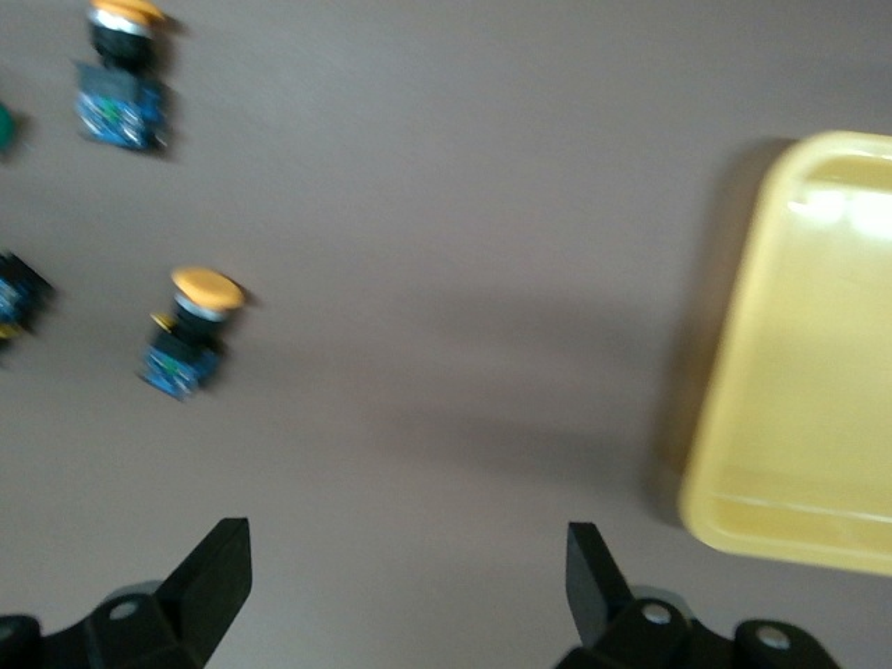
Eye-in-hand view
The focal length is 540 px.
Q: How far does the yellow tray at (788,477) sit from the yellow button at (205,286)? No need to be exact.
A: About 407 mm.
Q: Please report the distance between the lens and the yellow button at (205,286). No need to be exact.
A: About 332 mm.
